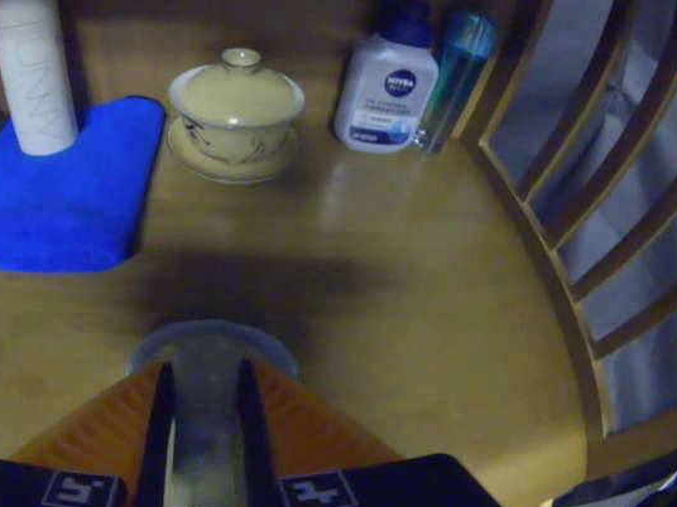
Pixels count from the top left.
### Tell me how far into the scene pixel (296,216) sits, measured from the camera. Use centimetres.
About 25.5 cm

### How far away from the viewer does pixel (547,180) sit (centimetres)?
About 26.7 cm

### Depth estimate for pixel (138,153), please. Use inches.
About 9.1 in

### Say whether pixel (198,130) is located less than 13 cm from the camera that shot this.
No

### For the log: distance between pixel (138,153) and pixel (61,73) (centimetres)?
About 8.2 cm

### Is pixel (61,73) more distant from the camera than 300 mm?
No

